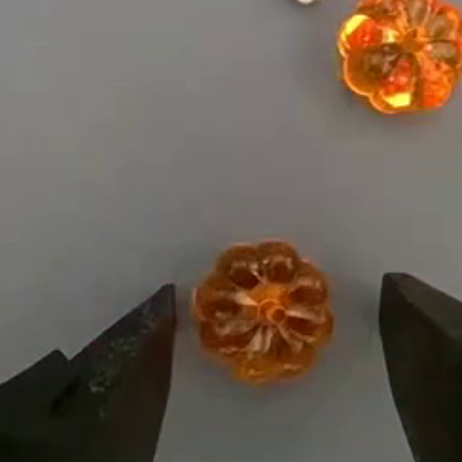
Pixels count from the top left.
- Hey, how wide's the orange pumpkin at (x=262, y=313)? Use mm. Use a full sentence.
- The width across the orange pumpkin at (x=262, y=313) works out to 22 mm.
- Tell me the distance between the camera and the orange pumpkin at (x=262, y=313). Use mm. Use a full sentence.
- The depth of the orange pumpkin at (x=262, y=313) is 100 mm.
